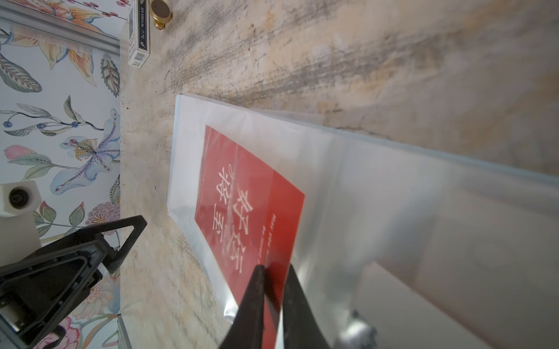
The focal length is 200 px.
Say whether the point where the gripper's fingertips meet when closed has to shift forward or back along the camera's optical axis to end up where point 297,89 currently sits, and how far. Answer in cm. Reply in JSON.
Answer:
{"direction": "forward", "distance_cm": 2.4}

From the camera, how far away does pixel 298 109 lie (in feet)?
0.388

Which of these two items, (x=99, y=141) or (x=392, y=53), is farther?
(x=99, y=141)

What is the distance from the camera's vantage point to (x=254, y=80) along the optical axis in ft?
0.478

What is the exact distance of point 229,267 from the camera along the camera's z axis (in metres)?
0.139

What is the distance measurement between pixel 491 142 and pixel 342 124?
52mm

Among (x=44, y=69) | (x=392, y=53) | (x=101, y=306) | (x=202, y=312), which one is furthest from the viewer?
(x=101, y=306)

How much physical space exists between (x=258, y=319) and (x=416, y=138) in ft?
0.283

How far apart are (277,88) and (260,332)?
0.392 ft

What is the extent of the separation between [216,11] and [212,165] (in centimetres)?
13.6

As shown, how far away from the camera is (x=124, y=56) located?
48.5cm

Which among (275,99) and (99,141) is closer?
(275,99)

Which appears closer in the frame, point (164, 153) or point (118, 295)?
point (164, 153)

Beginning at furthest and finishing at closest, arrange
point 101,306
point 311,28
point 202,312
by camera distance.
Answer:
point 101,306, point 202,312, point 311,28

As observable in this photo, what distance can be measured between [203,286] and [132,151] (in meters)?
0.358

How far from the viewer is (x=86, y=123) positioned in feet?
1.709

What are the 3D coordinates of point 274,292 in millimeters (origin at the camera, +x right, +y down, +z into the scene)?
(1, 50, 84)

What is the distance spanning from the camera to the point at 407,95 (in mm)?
81

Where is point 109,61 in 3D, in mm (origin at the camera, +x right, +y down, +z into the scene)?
(-457, -275, 545)

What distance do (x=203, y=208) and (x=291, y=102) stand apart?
116mm

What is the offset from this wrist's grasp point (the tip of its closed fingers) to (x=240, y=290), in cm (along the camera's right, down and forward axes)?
(-2.0, 2.0, 2.5)

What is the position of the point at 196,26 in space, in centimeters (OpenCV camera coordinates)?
(-8.3, -14.2, 21.2)

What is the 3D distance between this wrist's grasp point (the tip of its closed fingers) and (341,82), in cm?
9.8

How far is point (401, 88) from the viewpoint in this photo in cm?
8.2

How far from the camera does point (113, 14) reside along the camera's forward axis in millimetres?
451

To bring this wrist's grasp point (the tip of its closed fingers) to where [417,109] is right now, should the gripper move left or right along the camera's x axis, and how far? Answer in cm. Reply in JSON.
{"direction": "right", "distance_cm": 5.8}

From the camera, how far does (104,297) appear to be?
573 mm
